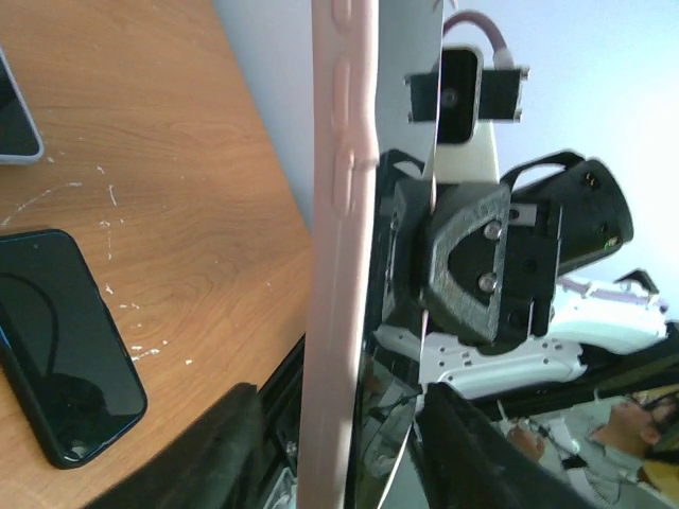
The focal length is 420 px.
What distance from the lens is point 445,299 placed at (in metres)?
0.128

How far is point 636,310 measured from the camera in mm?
392

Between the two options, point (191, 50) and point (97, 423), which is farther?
point (191, 50)

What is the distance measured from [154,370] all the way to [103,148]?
0.205 m

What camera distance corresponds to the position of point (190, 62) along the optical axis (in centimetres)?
58.1

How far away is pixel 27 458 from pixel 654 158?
850 millimetres

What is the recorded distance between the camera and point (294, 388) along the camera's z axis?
0.530 m

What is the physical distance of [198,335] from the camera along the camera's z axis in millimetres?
409

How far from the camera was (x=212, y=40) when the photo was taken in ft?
2.218

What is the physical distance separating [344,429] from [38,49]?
41.9 cm

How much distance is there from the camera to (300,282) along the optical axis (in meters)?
0.676

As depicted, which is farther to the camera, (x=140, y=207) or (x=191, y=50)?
(x=191, y=50)

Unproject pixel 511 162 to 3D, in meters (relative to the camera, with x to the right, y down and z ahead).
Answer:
(0.301, -0.159, 0.707)

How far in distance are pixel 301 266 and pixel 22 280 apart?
0.466 metres

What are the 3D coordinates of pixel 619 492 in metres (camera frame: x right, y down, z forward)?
(0.507, 0.425, 0.737)

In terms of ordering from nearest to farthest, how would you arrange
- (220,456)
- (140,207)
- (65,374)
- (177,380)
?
(220,456), (65,374), (177,380), (140,207)

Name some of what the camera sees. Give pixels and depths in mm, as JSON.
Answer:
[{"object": "pink phone case", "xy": [340, 266], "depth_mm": 75}]

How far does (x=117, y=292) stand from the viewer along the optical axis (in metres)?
0.336
